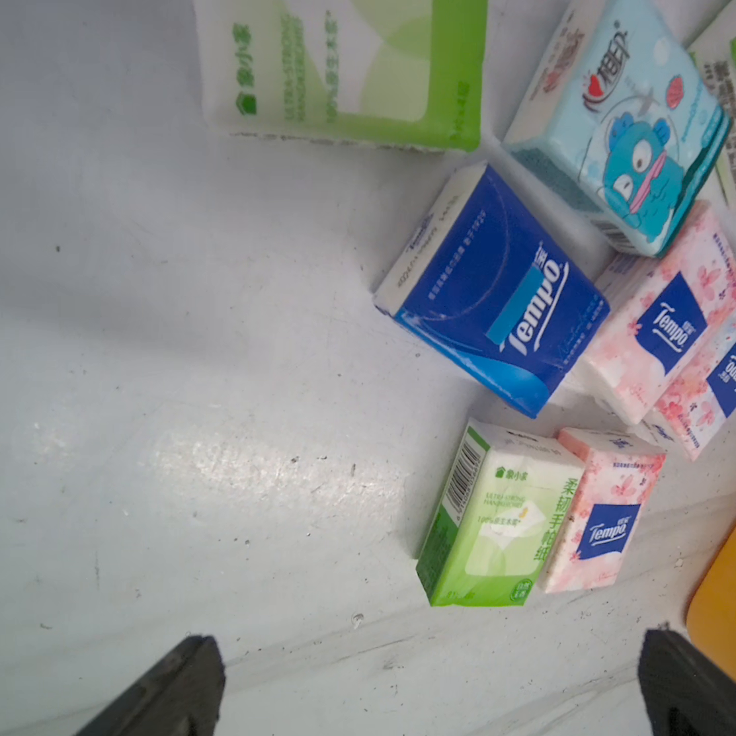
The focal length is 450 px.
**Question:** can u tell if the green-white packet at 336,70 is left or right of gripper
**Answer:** left

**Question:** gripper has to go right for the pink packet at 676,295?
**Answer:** yes

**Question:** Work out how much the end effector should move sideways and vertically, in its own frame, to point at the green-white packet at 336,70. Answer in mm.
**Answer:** left: 18mm and up: 105mm

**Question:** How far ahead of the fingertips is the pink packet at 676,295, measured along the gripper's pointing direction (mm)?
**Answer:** ~109mm

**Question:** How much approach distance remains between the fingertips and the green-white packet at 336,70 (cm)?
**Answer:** ~6.6cm

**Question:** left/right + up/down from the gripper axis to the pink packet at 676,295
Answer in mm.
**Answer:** right: 103mm and up: 42mm

